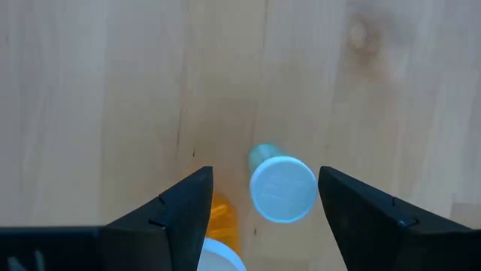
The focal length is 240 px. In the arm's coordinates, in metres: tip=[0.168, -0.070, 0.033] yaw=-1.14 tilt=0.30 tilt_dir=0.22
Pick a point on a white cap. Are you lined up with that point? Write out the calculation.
White cap: at (282, 187)
Going straight down, the gripper lands at: (265, 180)
Error right in the image ≈ 0.004 m
Error up in the image ≈ 0.000 m
Image right, in the arm's axes = (cos(yaw), sin(yaw)) = (cos(-1.14), sin(-1.14)) = (0.418, -0.909)
Image up, in the arm's axes = (-sin(yaw), cos(yaw)) = (0.909, 0.418)
Move = error right × image right + error up × image up = 0.004 × (0.418, -0.909) + 0.000 × (0.909, 0.418) = (0.002, -0.004) m
New position = tip + move = (0.168, -0.070) + (0.002, -0.004) = (0.170, -0.074) m
Length of the move = √(0.002² + (-0.004)²) = 0.004 m
Lined up (within 0.02 m)? 0.004 < 0.02, so yes
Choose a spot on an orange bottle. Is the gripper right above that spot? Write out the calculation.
Orange bottle: at (222, 214)
Going straight down, the gripper lands at: (265, 180)
Error right in the image ≈ -0.020 m
Error up in the image ≈ -0.032 m
Image right, in the arm's axes = (cos(yaw), sin(yaw)) = (cos(-1.14), sin(-1.14)) = (0.418, -0.909)
Image up, in the arm's axes = (-sin(yaw), cos(yaw)) = (0.909, 0.418)
Move = error right × image right + error up × image up = -0.020 × (0.418, -0.909) + (-0.032) × (0.909, 0.418) = (-0.037, 0.005) m
New position = tip + move = (0.168, -0.070) + (-0.037, 0.005) = (0.131, -0.065) m
Length of the move = √((-0.037)² + 0.005²) = 0.037 m
Lined up (within 0.02 m)? 0.037 ≥ 0.02, so no
